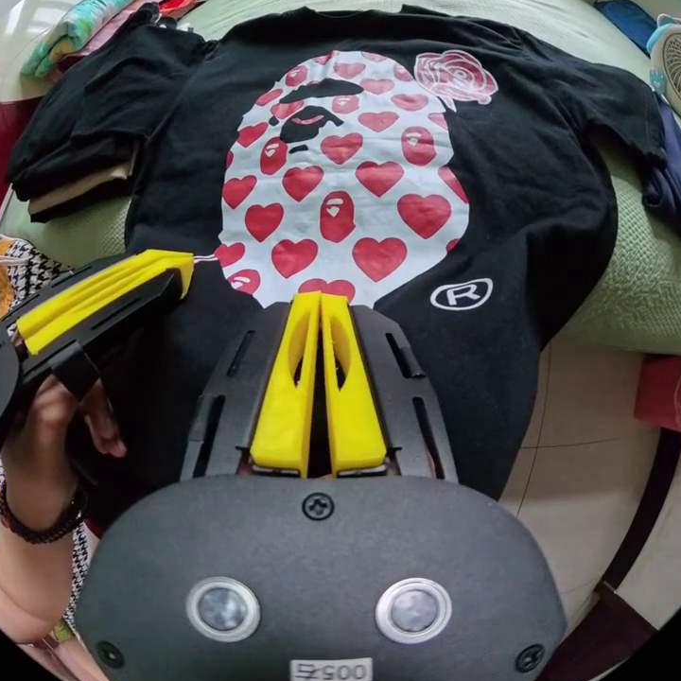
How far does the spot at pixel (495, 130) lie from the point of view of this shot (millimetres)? 202 millimetres
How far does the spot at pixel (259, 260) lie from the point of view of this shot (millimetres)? 256 millimetres
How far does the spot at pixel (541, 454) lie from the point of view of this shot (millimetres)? 672 millimetres
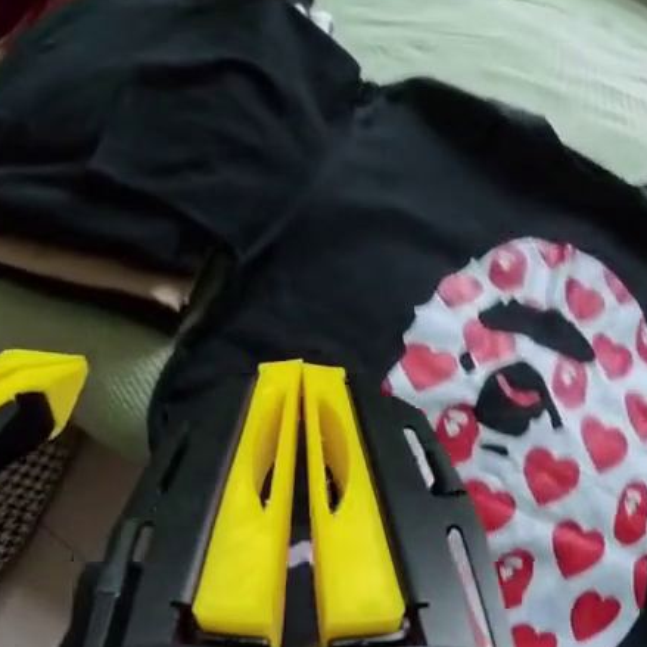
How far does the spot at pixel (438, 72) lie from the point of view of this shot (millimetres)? 500 millimetres
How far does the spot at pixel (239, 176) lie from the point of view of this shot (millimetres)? 340 millimetres
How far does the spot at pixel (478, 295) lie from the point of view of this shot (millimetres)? 349 millimetres
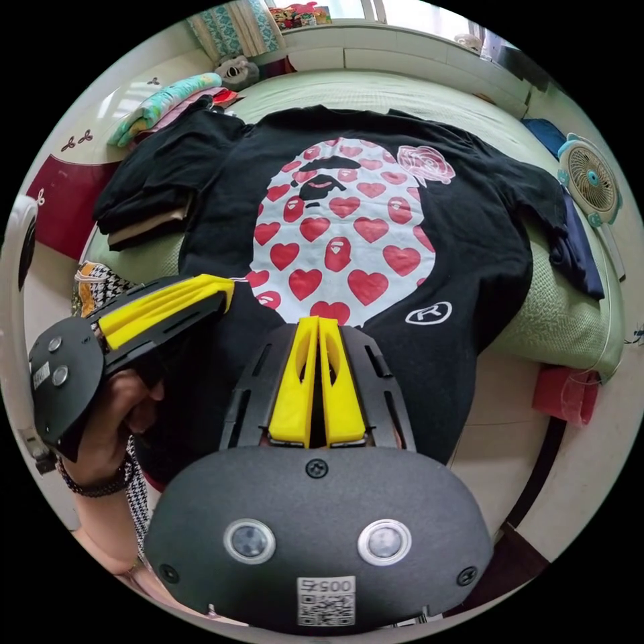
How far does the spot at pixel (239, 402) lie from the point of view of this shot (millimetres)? 68 millimetres
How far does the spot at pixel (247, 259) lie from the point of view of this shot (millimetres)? 275 millimetres
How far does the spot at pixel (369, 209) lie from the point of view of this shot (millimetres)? 233 millimetres
